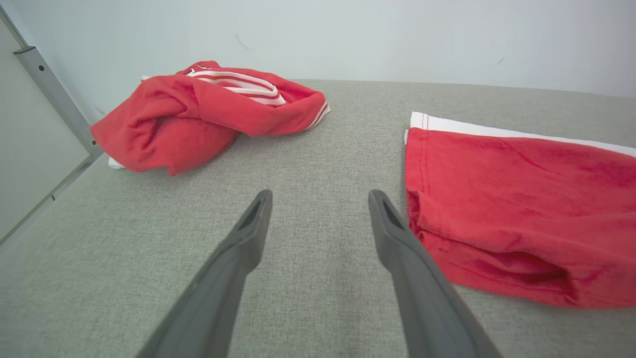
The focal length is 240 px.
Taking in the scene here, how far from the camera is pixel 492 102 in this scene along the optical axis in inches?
11.89

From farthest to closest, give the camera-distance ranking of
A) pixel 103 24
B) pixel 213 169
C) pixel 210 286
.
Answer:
pixel 103 24, pixel 213 169, pixel 210 286

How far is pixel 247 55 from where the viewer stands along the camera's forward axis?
0.517 m

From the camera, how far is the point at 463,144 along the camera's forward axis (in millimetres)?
206

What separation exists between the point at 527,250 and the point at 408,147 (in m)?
0.110

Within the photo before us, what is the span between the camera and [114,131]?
185 mm

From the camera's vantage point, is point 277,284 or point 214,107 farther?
point 214,107

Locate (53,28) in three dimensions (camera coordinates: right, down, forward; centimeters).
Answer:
(-57.5, -31.5, 49.2)

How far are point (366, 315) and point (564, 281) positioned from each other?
0.364 ft

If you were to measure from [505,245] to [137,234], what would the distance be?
0.239 m

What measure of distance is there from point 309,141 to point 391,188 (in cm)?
9.0

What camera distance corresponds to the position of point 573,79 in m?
0.499

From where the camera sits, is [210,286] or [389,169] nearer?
[210,286]

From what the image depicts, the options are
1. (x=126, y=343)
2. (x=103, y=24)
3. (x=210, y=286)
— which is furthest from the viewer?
(x=103, y=24)

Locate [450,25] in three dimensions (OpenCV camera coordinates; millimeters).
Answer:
(257, -282, 456)

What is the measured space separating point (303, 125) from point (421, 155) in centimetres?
10.7

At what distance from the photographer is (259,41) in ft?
1.629

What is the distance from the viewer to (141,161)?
0.564ft

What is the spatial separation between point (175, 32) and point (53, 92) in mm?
339

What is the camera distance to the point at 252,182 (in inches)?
7.94

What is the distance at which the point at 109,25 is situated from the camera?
48.8 centimetres

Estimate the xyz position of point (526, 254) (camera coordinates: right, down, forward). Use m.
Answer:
(0.122, 0.048, 0.136)

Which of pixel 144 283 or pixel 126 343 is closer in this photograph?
pixel 126 343
